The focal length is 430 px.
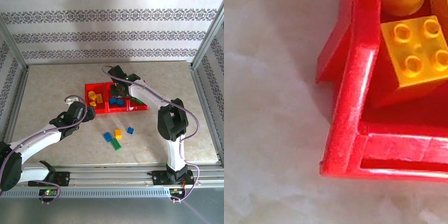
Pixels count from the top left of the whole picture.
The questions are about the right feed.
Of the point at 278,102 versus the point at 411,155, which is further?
the point at 278,102

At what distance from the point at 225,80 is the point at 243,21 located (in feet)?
0.11

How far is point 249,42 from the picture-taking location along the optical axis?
225mm

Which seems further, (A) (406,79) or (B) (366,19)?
(A) (406,79)

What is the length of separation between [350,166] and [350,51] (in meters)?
0.05

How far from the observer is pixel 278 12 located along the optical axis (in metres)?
0.23

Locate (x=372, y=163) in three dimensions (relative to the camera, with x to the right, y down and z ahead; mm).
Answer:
(16, 22, 186)

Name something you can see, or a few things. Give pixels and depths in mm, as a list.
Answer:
- four-stud yellow brick (420, 49): 200 mm

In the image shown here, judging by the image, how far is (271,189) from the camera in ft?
0.68

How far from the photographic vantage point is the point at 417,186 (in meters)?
0.23

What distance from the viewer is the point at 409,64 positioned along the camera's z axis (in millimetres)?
195

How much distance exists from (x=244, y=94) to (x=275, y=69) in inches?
0.80

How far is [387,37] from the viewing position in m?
0.20

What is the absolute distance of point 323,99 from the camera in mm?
226

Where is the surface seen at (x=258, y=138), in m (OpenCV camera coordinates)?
(-0.037, 0.013, 0.212)

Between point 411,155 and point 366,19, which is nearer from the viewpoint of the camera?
point 366,19

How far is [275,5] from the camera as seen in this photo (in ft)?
0.77

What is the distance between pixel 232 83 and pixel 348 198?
8.1 cm
